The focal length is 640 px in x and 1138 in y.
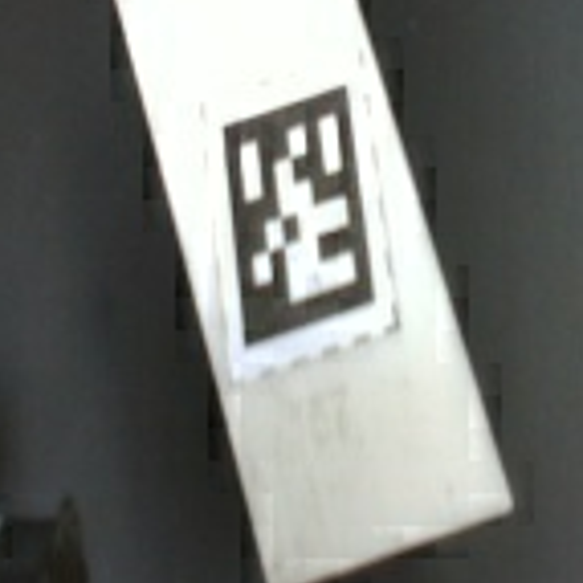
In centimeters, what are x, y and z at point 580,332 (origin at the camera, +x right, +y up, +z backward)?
(5.9, -0.5, -12.9)

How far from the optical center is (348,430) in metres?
0.092

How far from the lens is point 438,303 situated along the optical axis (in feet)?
0.306

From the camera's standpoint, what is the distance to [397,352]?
93 mm

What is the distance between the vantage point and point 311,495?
3.59 inches

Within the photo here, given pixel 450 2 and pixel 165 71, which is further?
pixel 450 2

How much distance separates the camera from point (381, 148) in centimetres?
9.6

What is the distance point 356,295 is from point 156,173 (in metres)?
0.056

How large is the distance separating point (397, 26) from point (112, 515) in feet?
0.265

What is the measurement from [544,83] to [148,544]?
0.097 metres

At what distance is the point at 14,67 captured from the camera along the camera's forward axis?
136 mm

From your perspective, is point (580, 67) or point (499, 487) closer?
point (499, 487)

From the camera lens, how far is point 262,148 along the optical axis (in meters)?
0.097

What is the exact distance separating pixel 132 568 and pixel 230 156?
0.054m

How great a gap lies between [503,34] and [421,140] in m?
0.023

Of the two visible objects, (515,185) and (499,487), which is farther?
(515,185)

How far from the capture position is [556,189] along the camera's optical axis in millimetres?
132

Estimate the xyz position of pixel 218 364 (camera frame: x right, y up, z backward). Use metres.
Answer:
(-0.011, -0.006, -0.093)

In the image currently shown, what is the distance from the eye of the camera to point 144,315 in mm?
131

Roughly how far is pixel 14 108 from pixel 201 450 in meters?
0.057

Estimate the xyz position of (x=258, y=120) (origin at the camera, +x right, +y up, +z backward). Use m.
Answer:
(-0.005, 0.015, -0.097)
